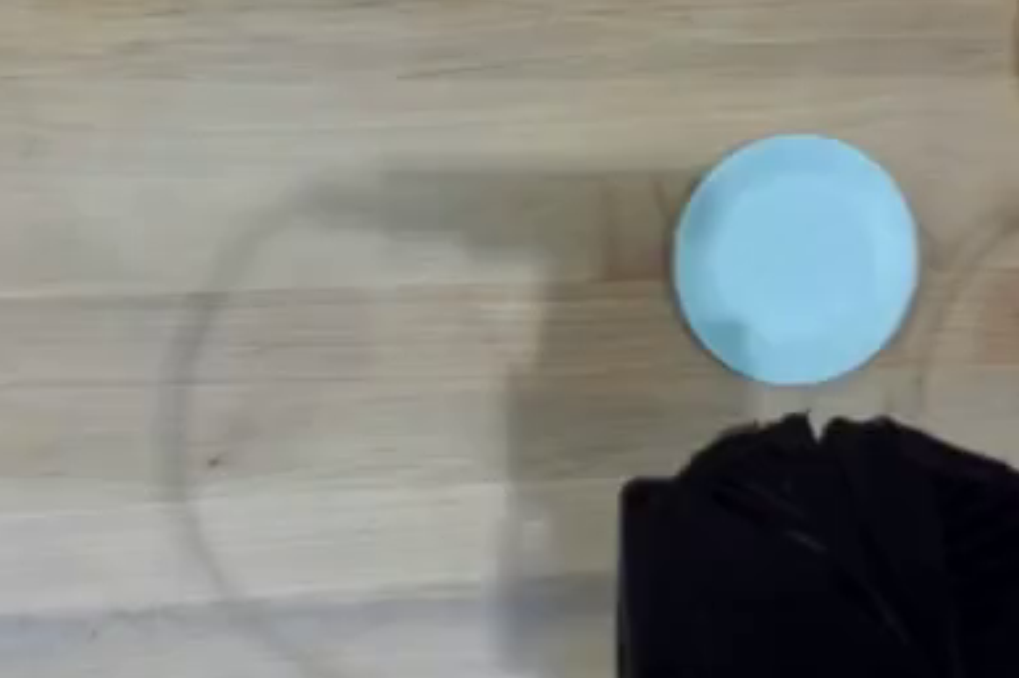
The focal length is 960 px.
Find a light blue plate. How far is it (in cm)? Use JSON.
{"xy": [797, 229], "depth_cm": 44.2}
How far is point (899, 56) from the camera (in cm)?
44.5
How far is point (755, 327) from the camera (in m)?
0.444
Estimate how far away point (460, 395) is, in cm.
43.6
